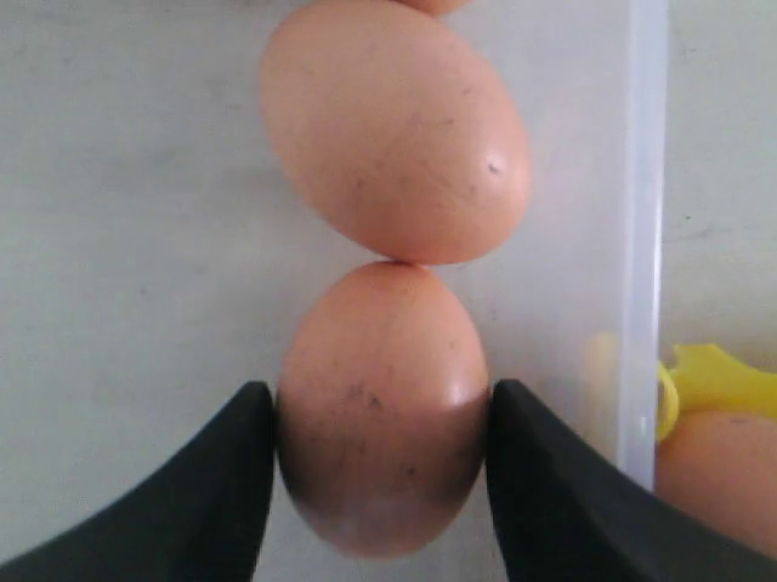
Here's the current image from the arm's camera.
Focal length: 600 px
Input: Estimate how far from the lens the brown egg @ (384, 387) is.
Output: It's about 9.7 centimetres away.
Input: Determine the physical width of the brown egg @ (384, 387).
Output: 3.7 centimetres, roughly.
